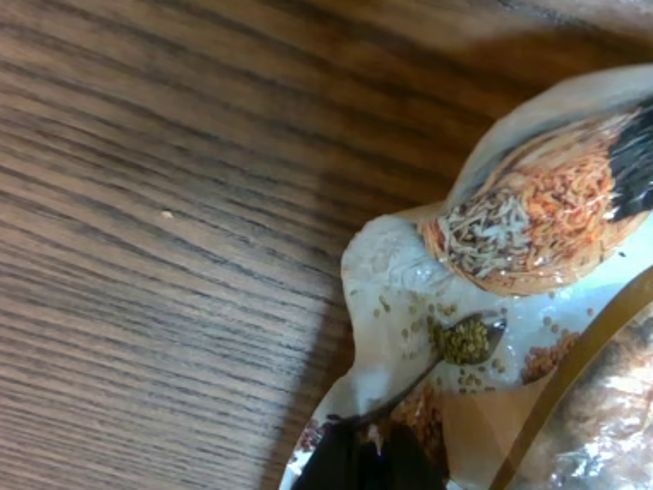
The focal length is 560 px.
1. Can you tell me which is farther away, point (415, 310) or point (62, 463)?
That would be point (62, 463).
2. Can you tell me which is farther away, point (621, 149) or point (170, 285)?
That would be point (170, 285).
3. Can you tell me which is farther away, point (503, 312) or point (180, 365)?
That would be point (180, 365).
